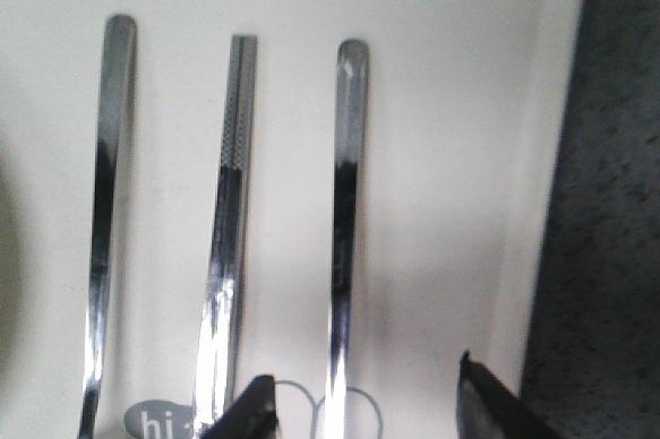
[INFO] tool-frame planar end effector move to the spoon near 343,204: Left: 8 millimetres; up: 24 millimetres
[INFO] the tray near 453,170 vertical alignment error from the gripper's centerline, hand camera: Up: 35 millimetres
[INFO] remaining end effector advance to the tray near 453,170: 76 millimetres
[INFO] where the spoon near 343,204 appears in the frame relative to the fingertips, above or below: Above
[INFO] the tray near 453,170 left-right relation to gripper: Right
